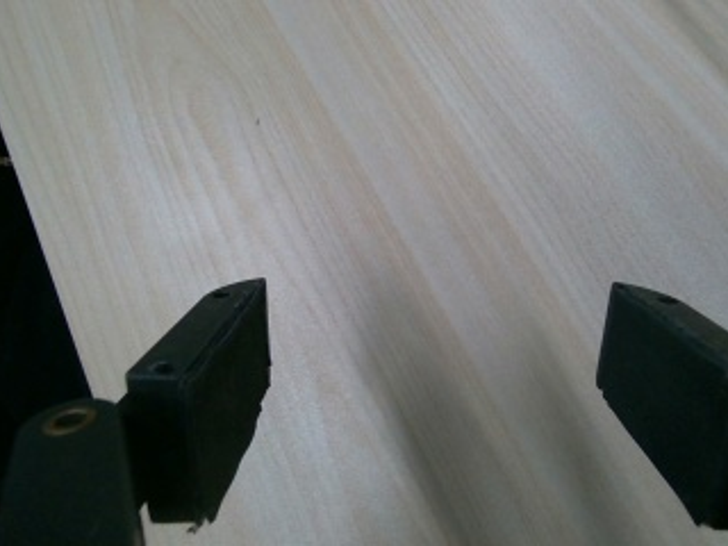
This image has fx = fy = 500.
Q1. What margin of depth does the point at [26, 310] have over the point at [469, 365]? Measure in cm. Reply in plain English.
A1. It's 13.7 centimetres farther away.

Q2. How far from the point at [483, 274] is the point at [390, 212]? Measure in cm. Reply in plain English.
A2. Roughly 3.2 centimetres in a straight line.

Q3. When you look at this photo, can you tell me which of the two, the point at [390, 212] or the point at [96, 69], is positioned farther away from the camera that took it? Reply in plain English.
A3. That's the point at [96, 69].

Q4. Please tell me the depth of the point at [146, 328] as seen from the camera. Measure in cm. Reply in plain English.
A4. I'd say 15.4 centimetres.

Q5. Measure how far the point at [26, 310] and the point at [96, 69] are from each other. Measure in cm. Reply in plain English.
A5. Roughly 15.3 centimetres.

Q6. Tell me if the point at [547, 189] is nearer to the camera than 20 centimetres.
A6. Yes.

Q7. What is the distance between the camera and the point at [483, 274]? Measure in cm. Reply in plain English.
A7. That's 13.4 centimetres.

